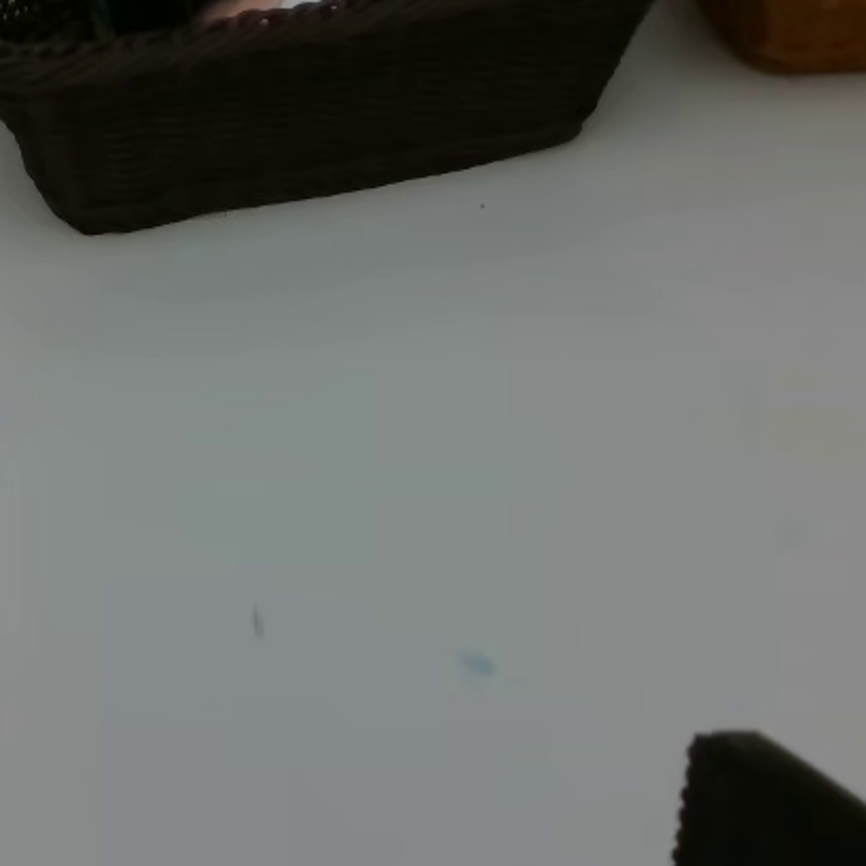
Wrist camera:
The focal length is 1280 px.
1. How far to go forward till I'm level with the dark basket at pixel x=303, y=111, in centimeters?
Roughly 39.0 cm ahead of the tips.
